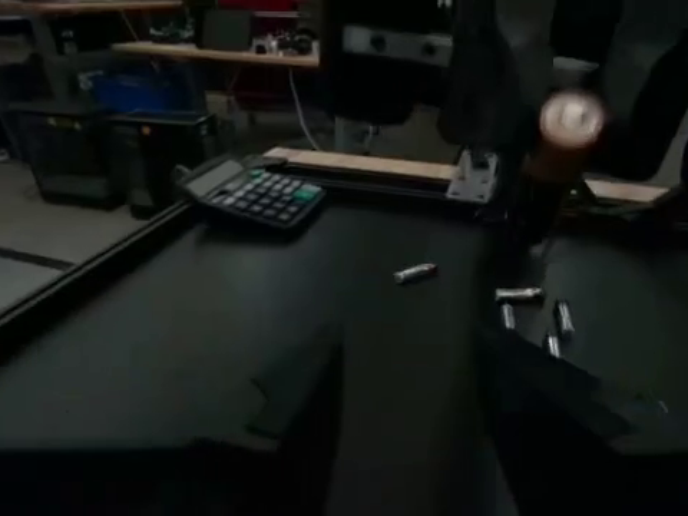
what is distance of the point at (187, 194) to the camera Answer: About 53.6 cm.
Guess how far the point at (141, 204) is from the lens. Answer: About 248.4 cm from the camera.
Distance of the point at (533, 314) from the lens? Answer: 38.3 cm.
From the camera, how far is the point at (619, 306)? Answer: 39.3 cm, roughly.
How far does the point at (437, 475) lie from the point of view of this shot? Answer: Estimated at 25.9 cm.
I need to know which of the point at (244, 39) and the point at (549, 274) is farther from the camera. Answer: I think the point at (244, 39).
